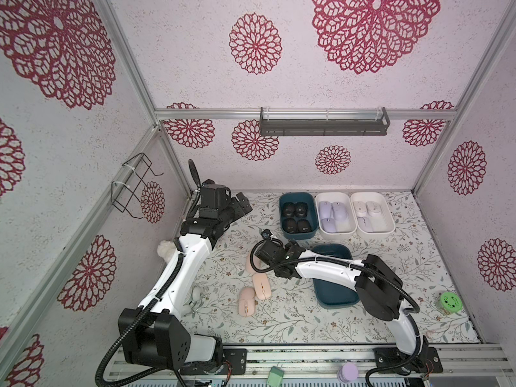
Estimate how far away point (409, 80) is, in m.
0.871
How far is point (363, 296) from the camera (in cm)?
52.0
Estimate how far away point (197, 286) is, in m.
0.917
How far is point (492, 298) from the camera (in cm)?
81.5
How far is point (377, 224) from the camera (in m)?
1.101
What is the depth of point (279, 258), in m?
0.704
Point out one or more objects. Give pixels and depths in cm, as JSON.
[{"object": "black mouse", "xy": [287, 208], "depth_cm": 113.0}, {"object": "large purple mouse bottom", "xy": [340, 210], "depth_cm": 112.1}, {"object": "green connector block", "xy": [276, 374], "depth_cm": 71.1}, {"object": "green round toy", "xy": [449, 302], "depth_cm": 83.0}, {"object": "purple round cap", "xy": [347, 372], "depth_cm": 65.8}]
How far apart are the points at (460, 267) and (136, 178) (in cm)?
128.0
